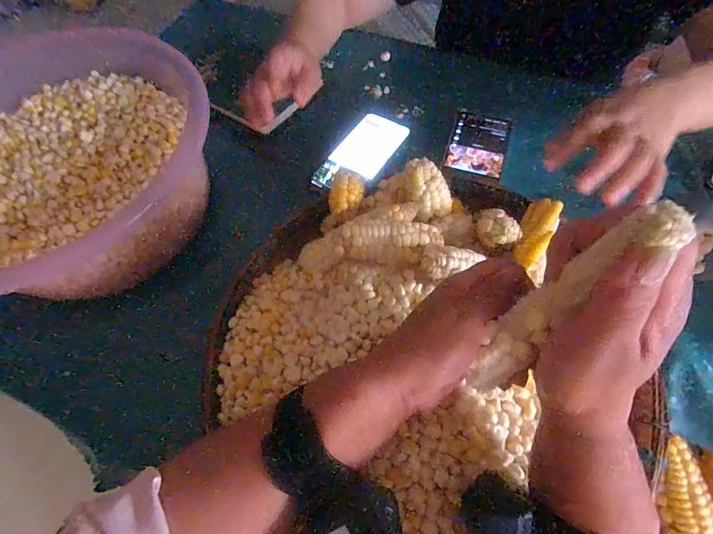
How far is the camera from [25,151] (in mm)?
415

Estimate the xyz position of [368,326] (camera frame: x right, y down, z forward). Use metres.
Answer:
(0.010, 0.049, 0.306)

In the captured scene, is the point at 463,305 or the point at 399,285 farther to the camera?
the point at 399,285

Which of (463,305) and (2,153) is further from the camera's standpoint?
(2,153)

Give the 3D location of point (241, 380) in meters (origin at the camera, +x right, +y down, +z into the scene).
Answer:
(-0.099, 0.098, 0.317)

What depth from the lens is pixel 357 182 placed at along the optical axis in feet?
1.220

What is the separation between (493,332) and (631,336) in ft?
0.248

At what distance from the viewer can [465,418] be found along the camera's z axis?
0.885 ft

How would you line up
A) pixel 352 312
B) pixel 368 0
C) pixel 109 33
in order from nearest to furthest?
pixel 352 312 < pixel 368 0 < pixel 109 33

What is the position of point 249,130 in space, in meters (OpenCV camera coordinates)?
(-0.149, -0.190, 0.509)

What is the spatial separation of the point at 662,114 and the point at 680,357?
0.755 feet

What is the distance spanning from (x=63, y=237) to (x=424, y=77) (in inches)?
20.42

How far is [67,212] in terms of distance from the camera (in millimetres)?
372

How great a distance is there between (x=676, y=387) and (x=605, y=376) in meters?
0.272

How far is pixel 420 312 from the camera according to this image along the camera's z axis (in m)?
0.243

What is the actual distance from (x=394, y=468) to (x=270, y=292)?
0.622 ft

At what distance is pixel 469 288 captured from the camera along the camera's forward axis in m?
0.236

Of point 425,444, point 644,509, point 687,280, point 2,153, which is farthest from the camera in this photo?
point 2,153

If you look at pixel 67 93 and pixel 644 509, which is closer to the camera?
pixel 644 509

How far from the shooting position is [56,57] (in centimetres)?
60.9

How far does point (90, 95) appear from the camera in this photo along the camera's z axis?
1.453 feet

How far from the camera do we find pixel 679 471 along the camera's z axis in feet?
0.926

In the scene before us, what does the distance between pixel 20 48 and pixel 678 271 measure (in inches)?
32.47
